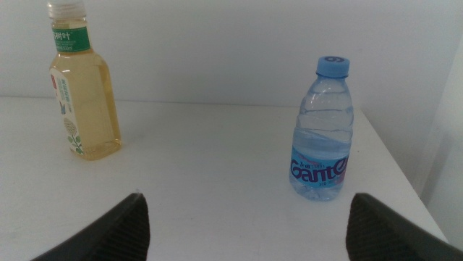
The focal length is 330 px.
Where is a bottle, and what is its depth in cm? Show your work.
Pixel: (322, 135)
Edges: (314, 199), (333, 56)
Size in pixels = √((333 - 314)² + (199 - 56)²) = 144 px
Real size ≈ 16.2 cm
Distance = focal length · real size / size in pixels = 330 · 16.2 / 144 = 37.1 cm
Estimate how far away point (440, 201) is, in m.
0.604
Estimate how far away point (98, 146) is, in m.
0.450
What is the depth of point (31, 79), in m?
0.637
